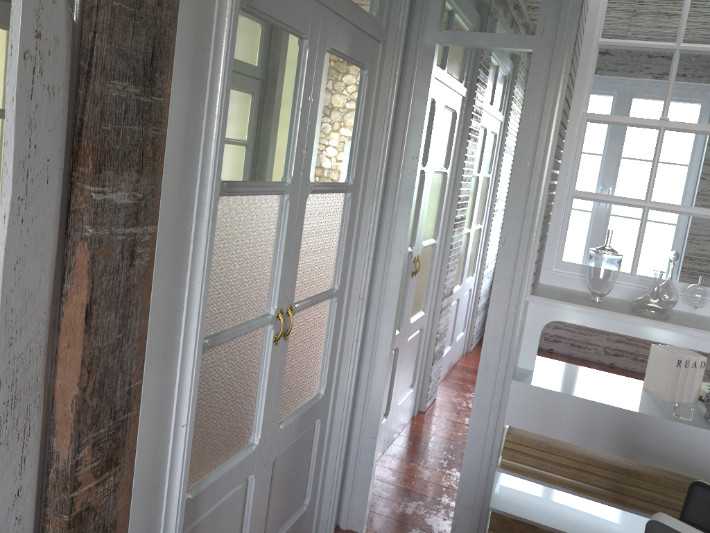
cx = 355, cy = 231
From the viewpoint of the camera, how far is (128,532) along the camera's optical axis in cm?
135

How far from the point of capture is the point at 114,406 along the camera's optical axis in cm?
123

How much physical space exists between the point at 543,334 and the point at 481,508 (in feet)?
12.4

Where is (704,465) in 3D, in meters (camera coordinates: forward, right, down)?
(2.21, 1.26, 0.84)

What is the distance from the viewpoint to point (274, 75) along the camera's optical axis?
1.70 m

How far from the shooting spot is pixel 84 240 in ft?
3.61

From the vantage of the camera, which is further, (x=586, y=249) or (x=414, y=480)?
(x=414, y=480)

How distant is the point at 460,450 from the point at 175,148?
2985 millimetres

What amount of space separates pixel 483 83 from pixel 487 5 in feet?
5.39

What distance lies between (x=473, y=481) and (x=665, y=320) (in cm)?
99

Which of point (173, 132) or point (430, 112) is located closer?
point (173, 132)

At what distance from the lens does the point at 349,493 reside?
8.91 ft

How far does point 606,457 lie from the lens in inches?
94.1

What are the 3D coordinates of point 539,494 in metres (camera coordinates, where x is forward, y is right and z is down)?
(2.67, 0.80, 1.14)

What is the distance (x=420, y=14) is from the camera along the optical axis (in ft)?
8.04

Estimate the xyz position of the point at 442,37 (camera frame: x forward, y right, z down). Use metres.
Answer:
(2.44, 0.35, -0.78)

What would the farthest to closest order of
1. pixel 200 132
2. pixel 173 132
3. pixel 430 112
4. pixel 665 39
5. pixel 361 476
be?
pixel 430 112, pixel 361 476, pixel 665 39, pixel 200 132, pixel 173 132

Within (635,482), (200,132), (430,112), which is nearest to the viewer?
(200,132)

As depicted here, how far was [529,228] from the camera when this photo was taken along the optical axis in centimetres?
236

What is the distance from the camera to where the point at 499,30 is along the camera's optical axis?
94.7 inches

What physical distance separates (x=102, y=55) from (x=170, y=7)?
0.65 feet

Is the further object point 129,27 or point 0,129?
point 0,129

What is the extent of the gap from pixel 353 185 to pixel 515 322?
83 cm
